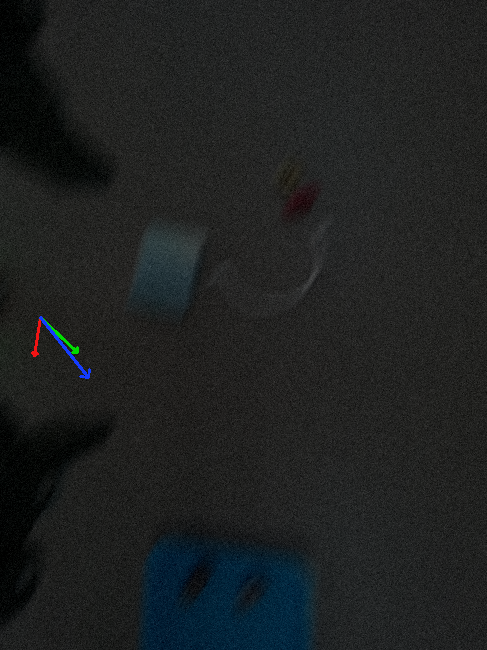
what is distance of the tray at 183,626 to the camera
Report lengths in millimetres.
638
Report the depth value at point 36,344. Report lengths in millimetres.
696
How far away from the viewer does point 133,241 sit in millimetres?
675
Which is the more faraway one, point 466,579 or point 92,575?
point 92,575
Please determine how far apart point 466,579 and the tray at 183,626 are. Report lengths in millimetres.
449
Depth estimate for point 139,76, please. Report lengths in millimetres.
681
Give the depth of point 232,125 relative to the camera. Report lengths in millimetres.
655
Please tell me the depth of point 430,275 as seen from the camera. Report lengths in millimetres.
601
